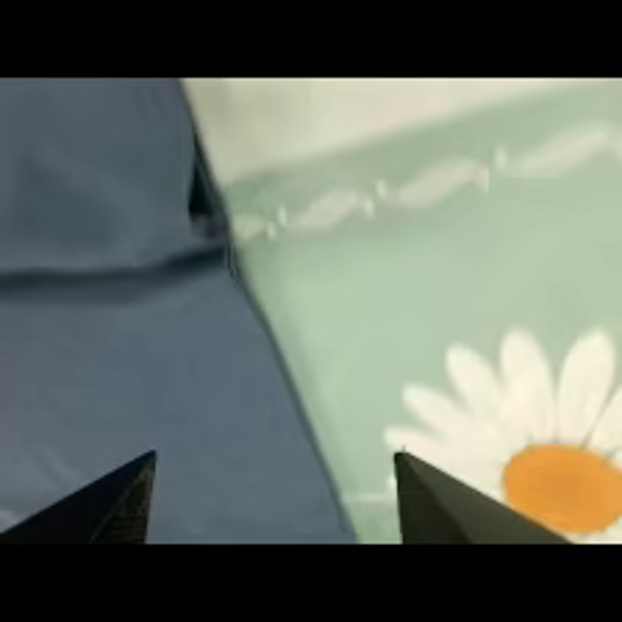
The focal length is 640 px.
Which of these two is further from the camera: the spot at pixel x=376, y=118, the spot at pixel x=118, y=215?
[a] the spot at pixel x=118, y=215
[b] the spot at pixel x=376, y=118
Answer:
[a]
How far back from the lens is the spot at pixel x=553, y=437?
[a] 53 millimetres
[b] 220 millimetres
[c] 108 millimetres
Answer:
[b]
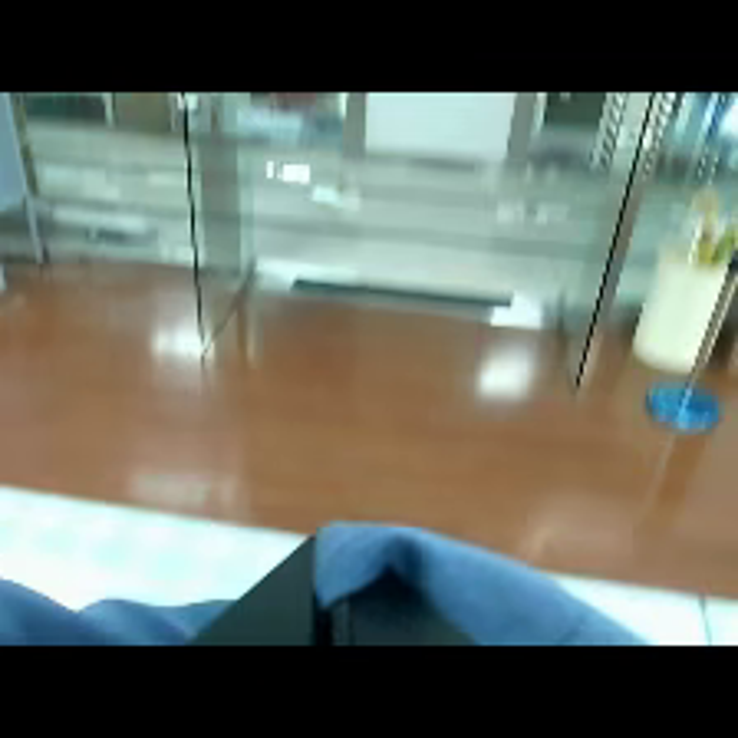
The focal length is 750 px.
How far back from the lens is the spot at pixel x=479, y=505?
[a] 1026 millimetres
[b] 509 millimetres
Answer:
[a]
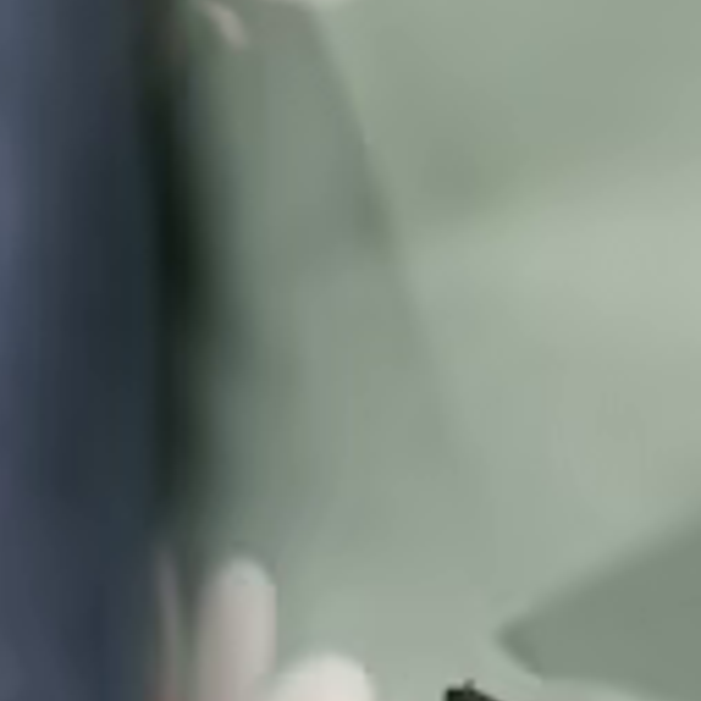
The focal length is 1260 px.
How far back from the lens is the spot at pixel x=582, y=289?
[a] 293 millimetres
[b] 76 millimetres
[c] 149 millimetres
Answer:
[c]
